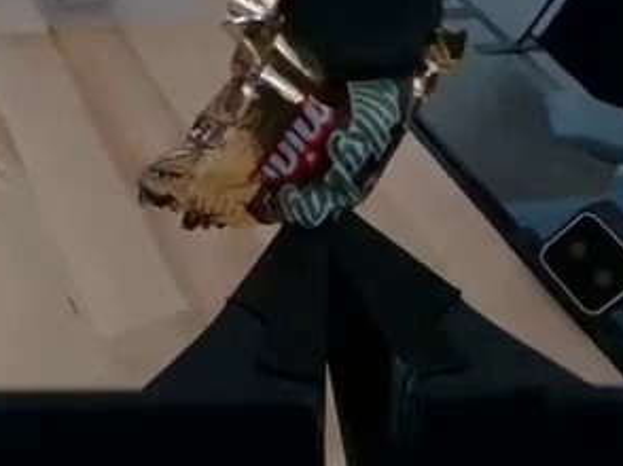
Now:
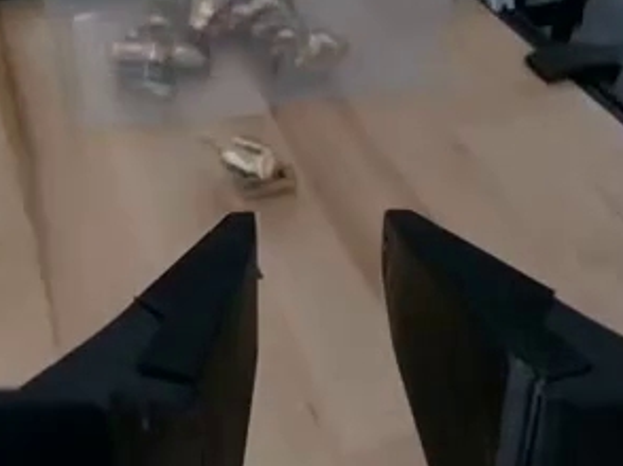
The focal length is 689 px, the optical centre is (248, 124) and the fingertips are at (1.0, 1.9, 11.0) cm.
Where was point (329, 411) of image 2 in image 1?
[87, 303]
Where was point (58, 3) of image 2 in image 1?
out of view
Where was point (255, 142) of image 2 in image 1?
[32, 61]
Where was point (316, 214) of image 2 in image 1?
[87, 130]
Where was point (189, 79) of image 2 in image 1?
out of view
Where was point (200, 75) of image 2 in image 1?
out of view
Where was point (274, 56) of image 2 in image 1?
out of view
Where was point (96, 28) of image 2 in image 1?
out of view
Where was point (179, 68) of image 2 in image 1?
out of view
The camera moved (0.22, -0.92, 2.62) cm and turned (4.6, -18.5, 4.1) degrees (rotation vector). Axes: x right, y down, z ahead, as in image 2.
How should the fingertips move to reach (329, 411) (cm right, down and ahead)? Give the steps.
In image 1: (87, 303)
Lens distortion: small
Without the rotation = (87, 303) rotated by (-4.6, 18.5, -4.1) degrees = (327, 363)
Parallax in y = 363 − 411 = -48 px
Pixels from centre = 363 − 124 = 239 px
Depth = (focal length × move down − pixels from centre × move ahead) / parallax = (689 × (-0.92) − 239 × 2.62) / (-48) = (-633.88 − 626.18) / (-48) = -1260.06 / (-48) = 26.3 cm
Right of the camera = (x − centre x) × depth / focal length = (329 − 248) × 26.3 / 689 = 3.1 cm
Down from the camera = (y − centre y) × depth / focal length = (411 − 124) × 26.3 / 689 = 11.0 cm
Offset = (right, down, depth) − fingertips = (3.1, 11.0, 26.3) − (1.0, 1.9, 11.0) = (2.1, 9.1, 15.3) cm
Would the fingertips close on that exact spot? no
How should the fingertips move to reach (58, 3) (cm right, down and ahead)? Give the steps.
In image 1: out of view, so can't triangulate
Estimated depth ≈ 32.0 cm
Right of the camera = (x − centre x) × depth / focal length = (58 − 248) × 32.0 / 689 = -8.8 cm
Down from the camera = (y − centre y) × depth / focal length = (3 − 124) × 32.0 / 689 = -5.6 cm
Offset = (right, down, depth) − fingertips = (-8.8, -5.6, 32.0) − (1.0, 1.9, 11.0) = (-9.8, -7.5, 21.0) cm
Would the fingertips close on that exact spot? no
